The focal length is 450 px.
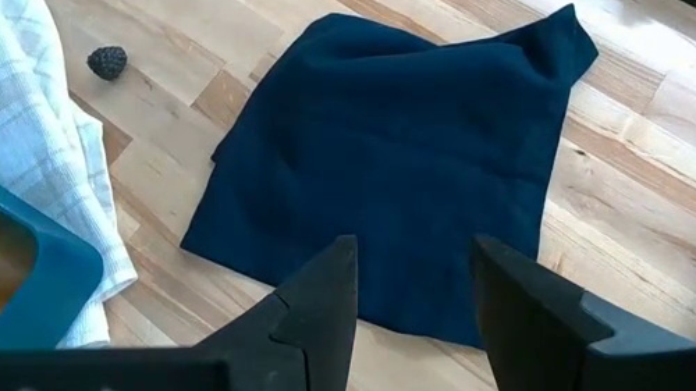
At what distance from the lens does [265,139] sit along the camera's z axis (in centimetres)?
32.4

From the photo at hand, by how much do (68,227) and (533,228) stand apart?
0.31 metres

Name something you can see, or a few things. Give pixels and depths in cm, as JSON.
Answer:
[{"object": "navy cloth", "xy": [389, 155], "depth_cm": 30.5}]

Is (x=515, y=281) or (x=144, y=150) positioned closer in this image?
(x=515, y=281)

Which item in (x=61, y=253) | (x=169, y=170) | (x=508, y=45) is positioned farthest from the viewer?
(x=169, y=170)

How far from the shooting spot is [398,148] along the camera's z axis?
305 mm

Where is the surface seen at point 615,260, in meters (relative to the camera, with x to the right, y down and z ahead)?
(0.174, 0.043, 0.284)

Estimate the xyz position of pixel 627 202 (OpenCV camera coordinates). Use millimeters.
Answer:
(187, 5, 291)

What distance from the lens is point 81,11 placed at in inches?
14.90

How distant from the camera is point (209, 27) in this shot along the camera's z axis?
14.18 inches

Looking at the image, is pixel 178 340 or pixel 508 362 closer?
pixel 508 362

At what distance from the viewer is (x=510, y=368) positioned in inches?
3.22

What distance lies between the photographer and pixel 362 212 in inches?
12.00

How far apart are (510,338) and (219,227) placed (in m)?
0.27

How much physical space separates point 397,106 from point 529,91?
0.284 feet

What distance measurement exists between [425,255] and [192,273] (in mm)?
159

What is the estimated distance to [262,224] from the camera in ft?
1.03

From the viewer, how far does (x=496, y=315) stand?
0.09m
